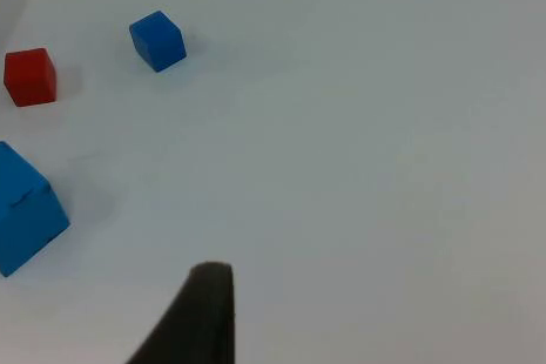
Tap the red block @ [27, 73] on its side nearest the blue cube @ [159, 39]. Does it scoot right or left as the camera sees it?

left

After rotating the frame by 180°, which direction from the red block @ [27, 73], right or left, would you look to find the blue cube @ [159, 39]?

left

